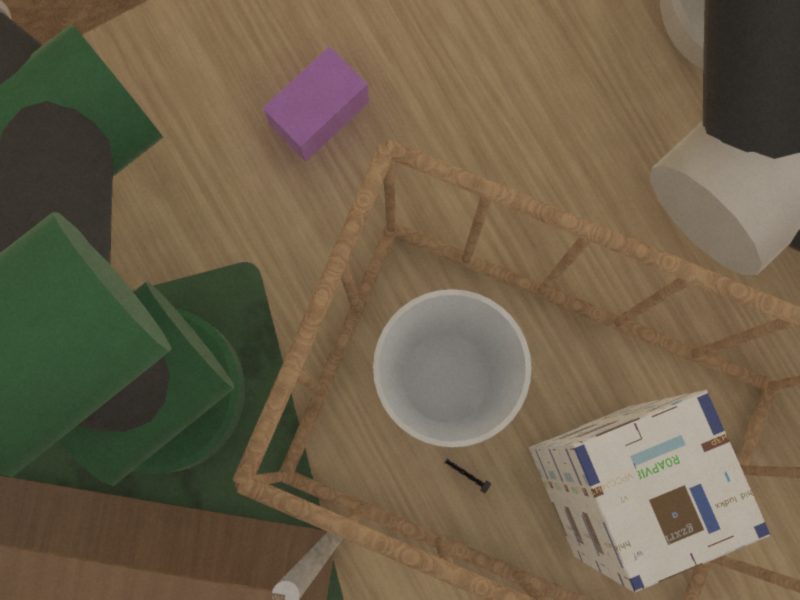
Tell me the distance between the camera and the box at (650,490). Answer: 51.9 centimetres.
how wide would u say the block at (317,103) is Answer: 6.0 centimetres.
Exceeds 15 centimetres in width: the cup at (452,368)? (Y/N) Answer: N.
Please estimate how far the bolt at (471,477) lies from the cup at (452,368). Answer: 6.8 centimetres.
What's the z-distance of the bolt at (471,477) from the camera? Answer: 69.6 centimetres.
